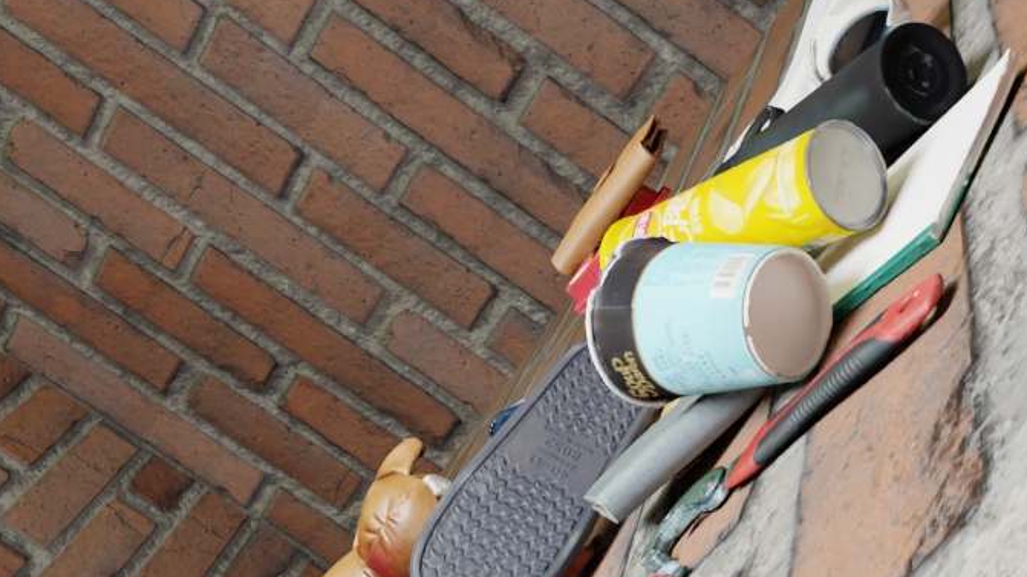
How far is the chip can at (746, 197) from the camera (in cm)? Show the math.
Opposite edges: (603, 266), (872, 139)
Physical size across the view ≈ 19.6 cm
Size in pixels = √((872 − 603)² + (266 − 139)²) = 297 px
Focal length ≈ 1400 px
Depth = focal length × physical size / size in pixels = 1400 × 19.6 / 297 = 92.4 cm
